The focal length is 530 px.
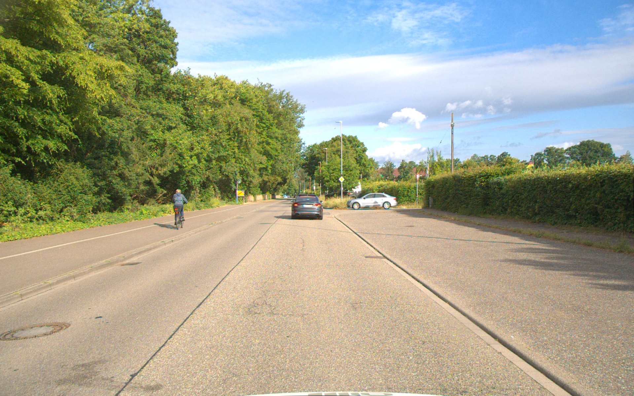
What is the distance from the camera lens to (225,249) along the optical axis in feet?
52.3

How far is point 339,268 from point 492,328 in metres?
5.44

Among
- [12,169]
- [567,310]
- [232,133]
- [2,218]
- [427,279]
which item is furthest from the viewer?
[232,133]

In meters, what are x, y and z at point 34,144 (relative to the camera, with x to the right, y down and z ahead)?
(-10.36, -1.71, 19.20)

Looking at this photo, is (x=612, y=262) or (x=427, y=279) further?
(x=612, y=262)

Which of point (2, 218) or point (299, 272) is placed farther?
point (2, 218)

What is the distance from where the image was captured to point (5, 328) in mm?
6795

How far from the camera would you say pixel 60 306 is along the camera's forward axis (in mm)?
8241

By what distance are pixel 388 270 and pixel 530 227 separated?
394 inches

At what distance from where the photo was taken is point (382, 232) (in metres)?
21.5

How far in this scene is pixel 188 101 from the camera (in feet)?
138

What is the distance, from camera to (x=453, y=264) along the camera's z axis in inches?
464

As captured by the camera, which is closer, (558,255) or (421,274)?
(421,274)

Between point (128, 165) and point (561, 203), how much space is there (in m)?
21.9

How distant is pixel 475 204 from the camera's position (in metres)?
26.9

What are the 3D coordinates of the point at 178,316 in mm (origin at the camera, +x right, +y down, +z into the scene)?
(-1861, 1496, 6892)

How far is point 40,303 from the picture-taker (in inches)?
337

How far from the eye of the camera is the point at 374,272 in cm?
1107

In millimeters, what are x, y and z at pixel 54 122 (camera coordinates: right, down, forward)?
(-10736, -2753, 21434)

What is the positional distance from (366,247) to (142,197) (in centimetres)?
2400

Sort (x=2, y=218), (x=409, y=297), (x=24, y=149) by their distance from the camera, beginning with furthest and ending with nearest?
(x=24, y=149) → (x=2, y=218) → (x=409, y=297)

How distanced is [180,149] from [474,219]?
19866 mm

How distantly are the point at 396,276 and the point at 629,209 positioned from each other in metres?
8.72
